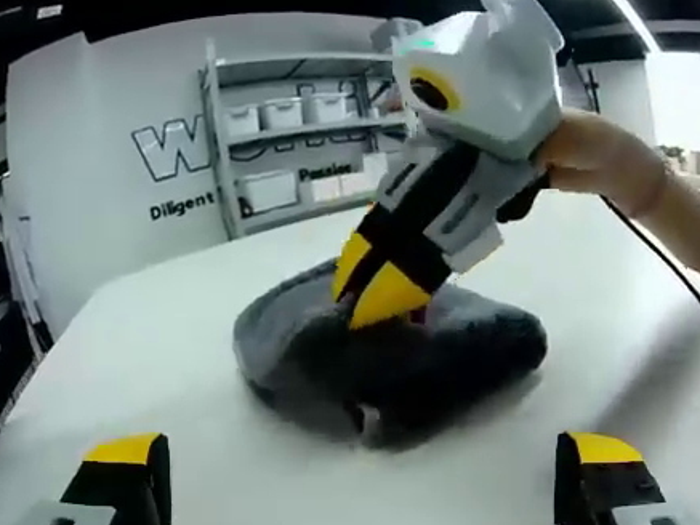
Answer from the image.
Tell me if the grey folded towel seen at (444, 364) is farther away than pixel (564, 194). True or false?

False.

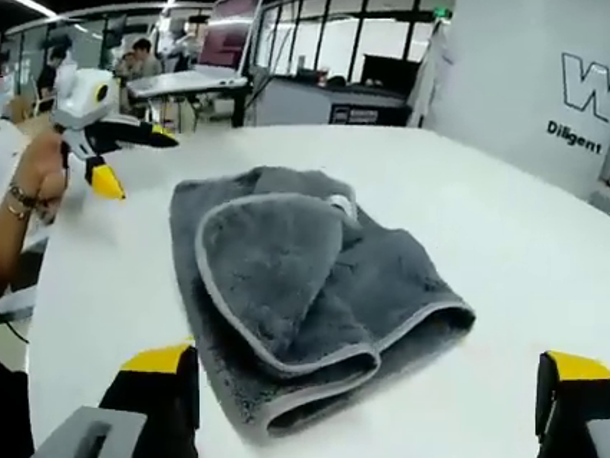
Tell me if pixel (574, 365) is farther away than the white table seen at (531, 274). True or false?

False.

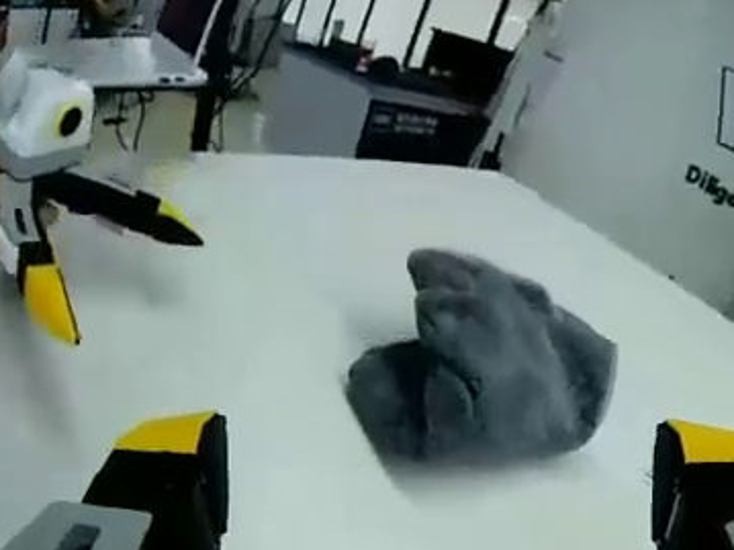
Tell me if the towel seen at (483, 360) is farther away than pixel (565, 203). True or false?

False.

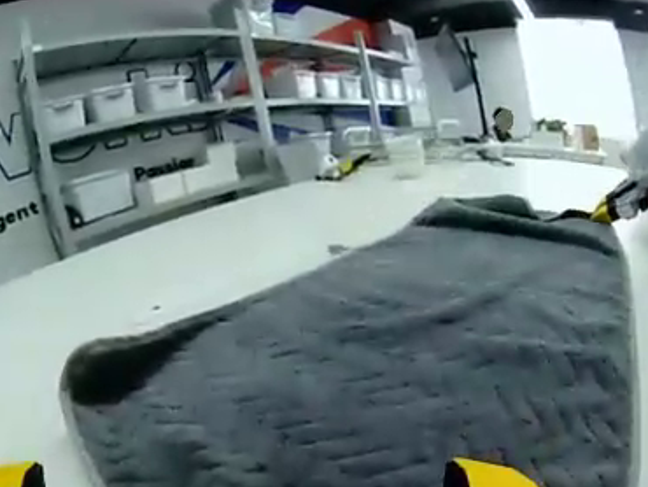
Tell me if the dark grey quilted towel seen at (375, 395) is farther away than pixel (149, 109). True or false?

False.

